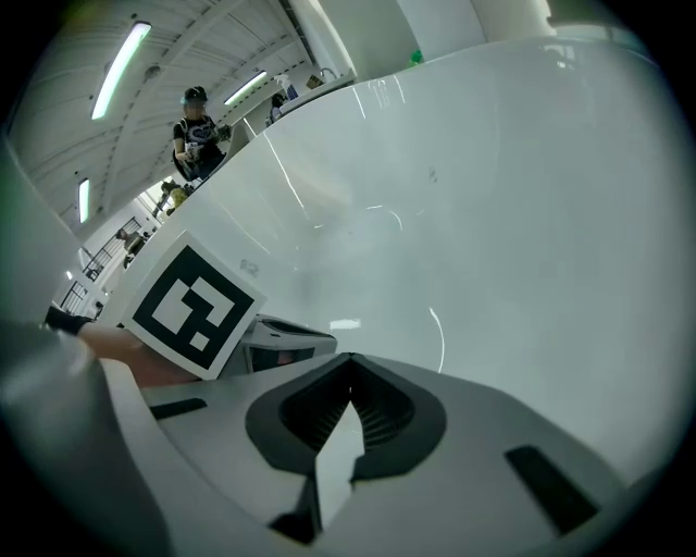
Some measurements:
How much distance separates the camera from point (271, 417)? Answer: ~5 centimetres
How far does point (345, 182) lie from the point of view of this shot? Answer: ~69 centimetres
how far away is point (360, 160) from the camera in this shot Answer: ~61 centimetres
